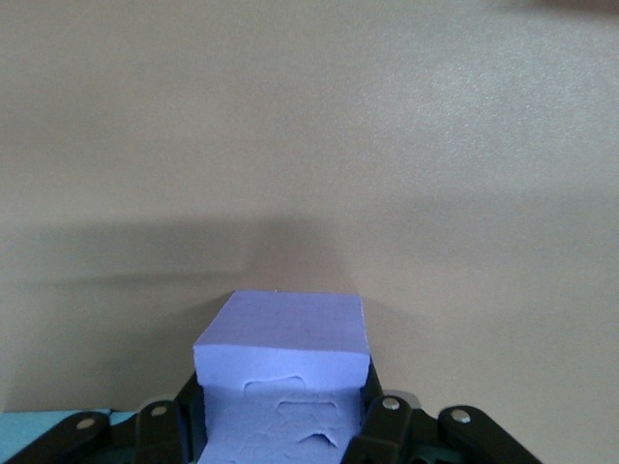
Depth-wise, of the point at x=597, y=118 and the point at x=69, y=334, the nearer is the point at x=597, y=118.
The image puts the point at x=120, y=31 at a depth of 16.4 cm.
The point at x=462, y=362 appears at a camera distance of 18.0 cm.
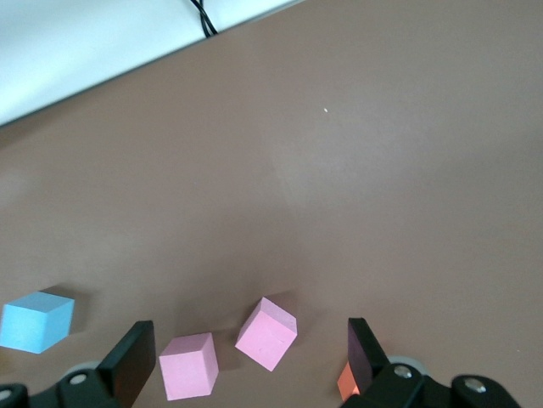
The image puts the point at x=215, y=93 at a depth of 48.5 cm.
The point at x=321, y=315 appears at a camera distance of 49.1 cm.
